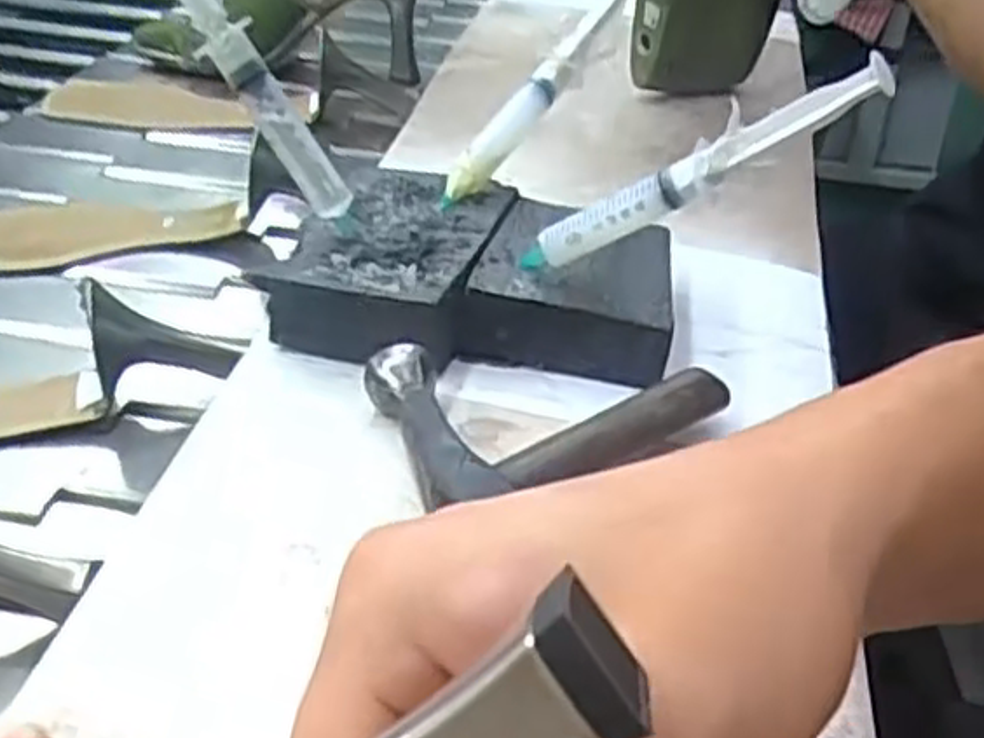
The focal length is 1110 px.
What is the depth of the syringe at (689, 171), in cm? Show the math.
Edges: (522, 268), (891, 68)
True size: about 16.1 cm
Size in the image = sqrt((891 - 522)^2 + (268 - 68)^2) = 420 px
Depth = focal length * true size / size in the image = 1110 * 16.1 / 420 = 42.5 cm
